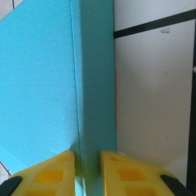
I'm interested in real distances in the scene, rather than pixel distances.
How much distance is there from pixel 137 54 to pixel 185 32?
23 millimetres

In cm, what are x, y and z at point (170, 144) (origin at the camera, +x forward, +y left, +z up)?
(8.0, -3.5, -2.3)

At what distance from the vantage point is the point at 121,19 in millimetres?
91

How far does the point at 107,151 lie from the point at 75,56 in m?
0.052

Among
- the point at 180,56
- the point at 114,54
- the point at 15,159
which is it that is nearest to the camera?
the point at 180,56

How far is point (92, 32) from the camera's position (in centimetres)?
8.0

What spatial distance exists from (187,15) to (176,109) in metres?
0.040

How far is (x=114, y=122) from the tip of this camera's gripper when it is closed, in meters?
0.026

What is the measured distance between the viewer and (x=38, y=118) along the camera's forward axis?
11.1cm

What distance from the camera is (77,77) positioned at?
78 mm

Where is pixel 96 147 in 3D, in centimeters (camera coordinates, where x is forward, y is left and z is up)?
(8.6, 0.1, -2.6)

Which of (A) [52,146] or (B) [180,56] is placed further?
(A) [52,146]

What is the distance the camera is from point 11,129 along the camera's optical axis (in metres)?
0.155

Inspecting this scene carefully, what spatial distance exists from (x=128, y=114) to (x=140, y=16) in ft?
0.172

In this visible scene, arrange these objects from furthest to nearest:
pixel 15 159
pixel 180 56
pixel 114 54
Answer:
1. pixel 15 159
2. pixel 114 54
3. pixel 180 56

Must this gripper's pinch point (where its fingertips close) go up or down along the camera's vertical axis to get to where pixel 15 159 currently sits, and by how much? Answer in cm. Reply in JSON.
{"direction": "down", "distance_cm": 3.0}

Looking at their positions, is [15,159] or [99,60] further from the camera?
[15,159]

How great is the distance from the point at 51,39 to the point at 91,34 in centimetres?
2.3

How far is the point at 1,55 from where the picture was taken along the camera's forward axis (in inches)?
5.65

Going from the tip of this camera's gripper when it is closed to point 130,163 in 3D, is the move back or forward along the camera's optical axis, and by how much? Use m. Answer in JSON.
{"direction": "back", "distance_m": 0.019}

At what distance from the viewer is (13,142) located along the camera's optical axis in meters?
0.156

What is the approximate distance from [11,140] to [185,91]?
6.36 inches

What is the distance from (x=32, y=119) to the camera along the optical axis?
0.117 metres

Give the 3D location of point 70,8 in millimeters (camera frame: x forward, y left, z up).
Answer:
(75, 13, 42)

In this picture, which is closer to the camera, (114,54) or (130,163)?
(130,163)

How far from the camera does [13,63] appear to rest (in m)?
0.127

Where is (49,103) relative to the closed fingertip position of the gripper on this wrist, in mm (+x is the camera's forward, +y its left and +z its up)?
(5, 25, 32)
